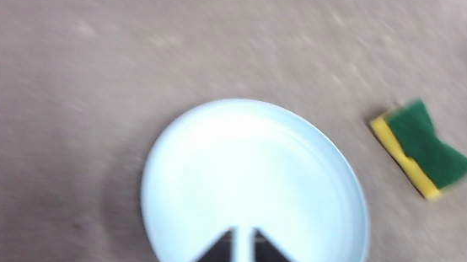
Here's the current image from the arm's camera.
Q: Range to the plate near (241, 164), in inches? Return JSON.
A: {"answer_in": 14.1}
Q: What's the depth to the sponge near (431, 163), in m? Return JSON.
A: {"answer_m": 0.411}
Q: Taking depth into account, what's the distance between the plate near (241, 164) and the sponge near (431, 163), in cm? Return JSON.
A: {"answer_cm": 20.9}
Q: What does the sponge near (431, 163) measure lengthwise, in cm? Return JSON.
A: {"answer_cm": 10.0}
